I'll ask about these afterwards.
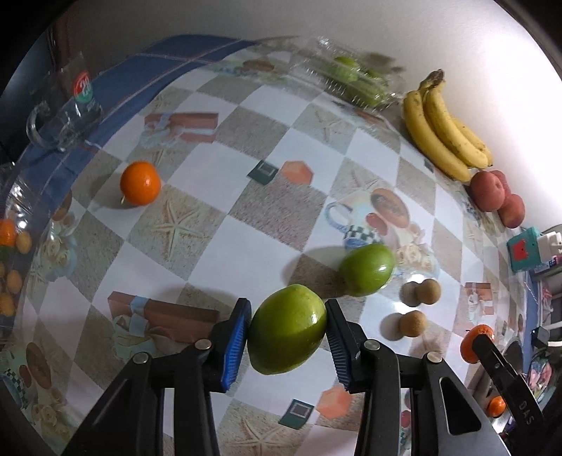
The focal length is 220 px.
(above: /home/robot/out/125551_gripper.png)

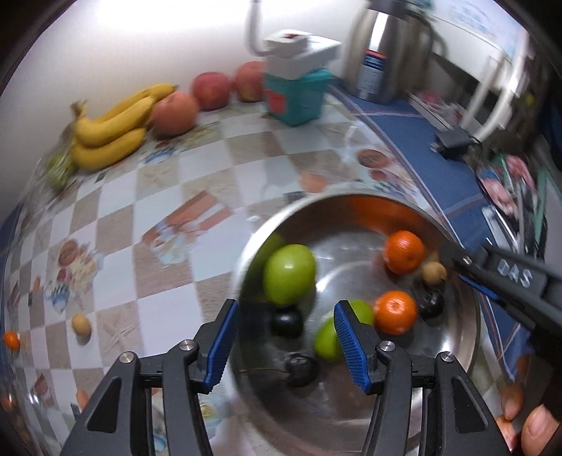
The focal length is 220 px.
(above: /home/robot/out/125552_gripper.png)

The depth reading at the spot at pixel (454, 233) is 0.215 metres.
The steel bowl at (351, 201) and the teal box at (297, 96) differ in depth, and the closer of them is the steel bowl.
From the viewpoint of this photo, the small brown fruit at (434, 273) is 0.171 metres away.
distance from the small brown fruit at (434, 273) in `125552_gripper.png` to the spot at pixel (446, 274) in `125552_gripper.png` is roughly 0.027 metres
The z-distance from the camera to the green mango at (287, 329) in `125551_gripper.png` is 0.092 metres.
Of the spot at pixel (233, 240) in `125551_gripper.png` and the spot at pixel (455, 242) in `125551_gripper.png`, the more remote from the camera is the spot at pixel (455, 242) in `125551_gripper.png`.
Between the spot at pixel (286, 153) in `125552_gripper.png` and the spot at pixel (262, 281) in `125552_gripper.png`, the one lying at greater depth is the spot at pixel (286, 153) in `125552_gripper.png`.
